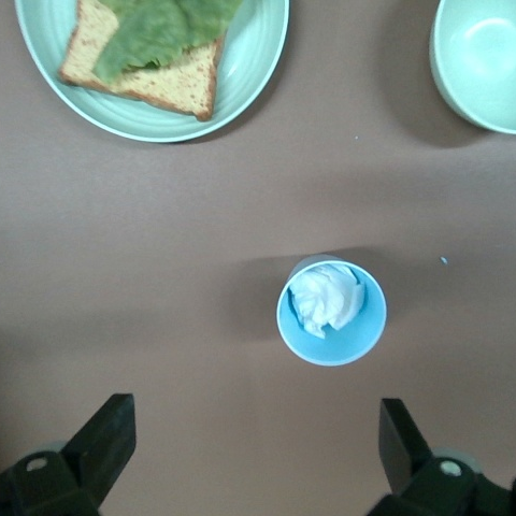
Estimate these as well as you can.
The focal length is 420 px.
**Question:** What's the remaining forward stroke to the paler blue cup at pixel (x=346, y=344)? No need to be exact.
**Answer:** about 0.15 meters

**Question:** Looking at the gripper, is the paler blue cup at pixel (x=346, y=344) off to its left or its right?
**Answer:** right

